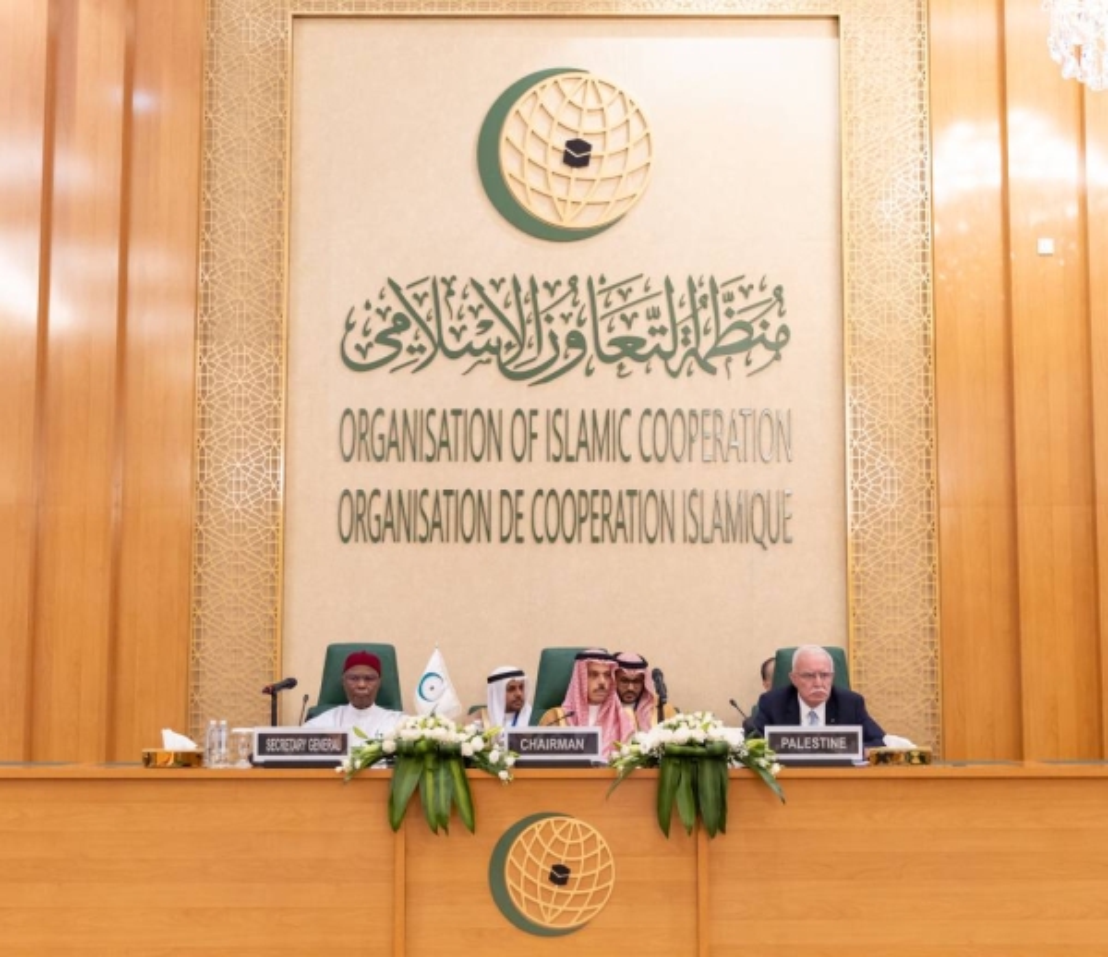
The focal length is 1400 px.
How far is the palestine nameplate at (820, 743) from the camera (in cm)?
389.8
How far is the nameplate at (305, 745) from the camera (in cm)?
386.7
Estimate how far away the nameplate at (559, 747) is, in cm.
385.7
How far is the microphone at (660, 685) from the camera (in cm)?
513.1
